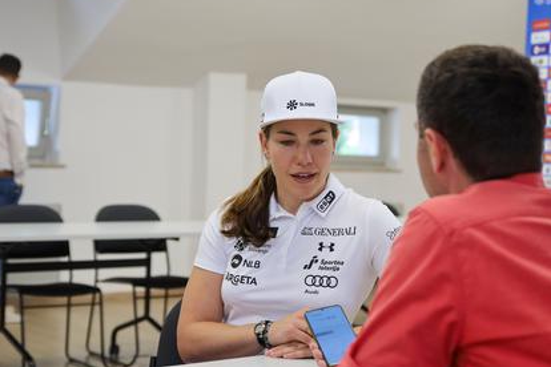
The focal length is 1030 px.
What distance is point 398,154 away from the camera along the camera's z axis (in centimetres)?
967

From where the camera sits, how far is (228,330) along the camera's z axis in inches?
102

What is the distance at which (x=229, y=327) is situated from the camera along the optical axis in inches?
102

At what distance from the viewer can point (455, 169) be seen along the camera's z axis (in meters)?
1.61

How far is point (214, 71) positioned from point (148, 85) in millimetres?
552

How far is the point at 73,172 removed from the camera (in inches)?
315

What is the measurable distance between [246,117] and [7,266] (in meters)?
3.48

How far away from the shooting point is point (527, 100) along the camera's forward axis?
1.56 metres

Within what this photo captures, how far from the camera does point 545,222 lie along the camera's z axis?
154 centimetres

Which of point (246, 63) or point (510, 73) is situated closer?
point (510, 73)

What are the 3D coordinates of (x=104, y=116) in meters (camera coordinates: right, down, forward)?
(-1.35, -0.53, 8.13)

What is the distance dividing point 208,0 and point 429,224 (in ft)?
19.7

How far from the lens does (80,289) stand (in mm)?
5781

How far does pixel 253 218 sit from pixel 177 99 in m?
5.84

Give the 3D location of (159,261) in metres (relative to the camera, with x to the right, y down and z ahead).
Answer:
(-0.93, 0.62, 8.27)

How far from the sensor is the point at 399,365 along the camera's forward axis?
4.98 ft

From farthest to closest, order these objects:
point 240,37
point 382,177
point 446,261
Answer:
point 382,177
point 240,37
point 446,261

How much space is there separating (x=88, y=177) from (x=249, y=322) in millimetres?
5570

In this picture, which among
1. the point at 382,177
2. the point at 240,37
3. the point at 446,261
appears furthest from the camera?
the point at 382,177

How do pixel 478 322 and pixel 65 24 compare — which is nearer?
pixel 478 322

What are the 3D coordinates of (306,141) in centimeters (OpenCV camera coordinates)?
(8, -11, 272)

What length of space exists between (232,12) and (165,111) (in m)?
1.23

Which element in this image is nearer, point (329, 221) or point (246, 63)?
point (329, 221)
